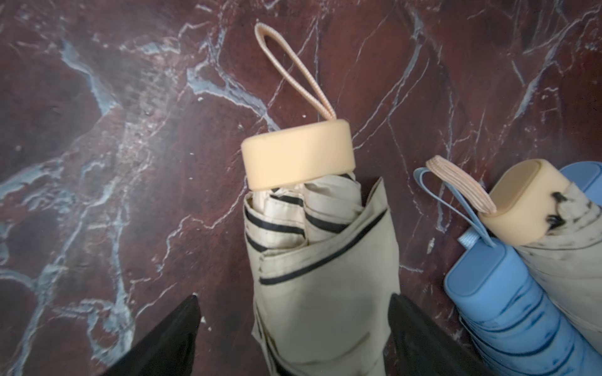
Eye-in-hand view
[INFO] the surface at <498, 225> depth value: 5 in
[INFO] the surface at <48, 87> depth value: 4 in
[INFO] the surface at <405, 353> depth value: 3 in
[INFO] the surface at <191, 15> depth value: 4 in
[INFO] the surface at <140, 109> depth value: 4 in
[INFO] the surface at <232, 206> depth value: 5 in
